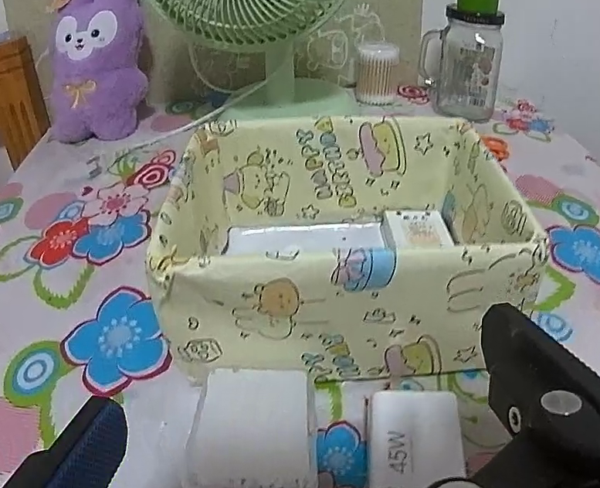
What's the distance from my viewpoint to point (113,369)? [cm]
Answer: 28.2
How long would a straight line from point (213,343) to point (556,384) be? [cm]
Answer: 18.9
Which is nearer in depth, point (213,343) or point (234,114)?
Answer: point (213,343)
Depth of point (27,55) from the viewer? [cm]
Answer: 55.9
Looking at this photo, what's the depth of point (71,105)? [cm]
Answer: 53.0
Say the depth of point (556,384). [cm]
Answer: 7.7
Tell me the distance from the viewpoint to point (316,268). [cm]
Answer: 20.6
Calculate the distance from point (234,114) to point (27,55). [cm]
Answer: 33.3
